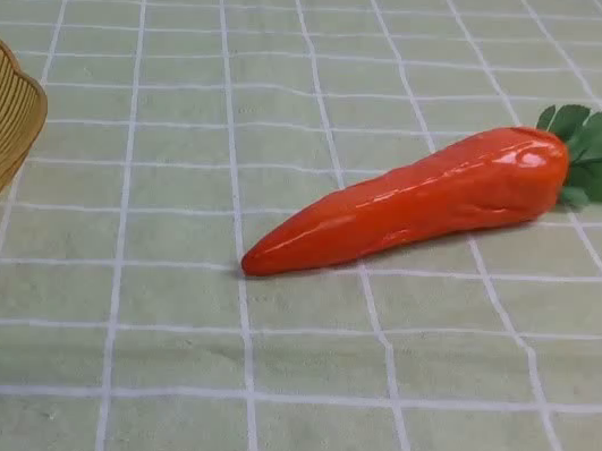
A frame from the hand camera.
the surface at (495, 252) z distance from camera - 43 cm
the surface at (39, 312) distance from lens - 36 cm
larger camera distance the surface at (505, 226) or the surface at (386, 312) - the surface at (505, 226)
the surface at (264, 304) z-depth - 38 cm
the surface at (34, 219) distance from viewpoint - 41 cm
the surface at (288, 450) depth - 32 cm
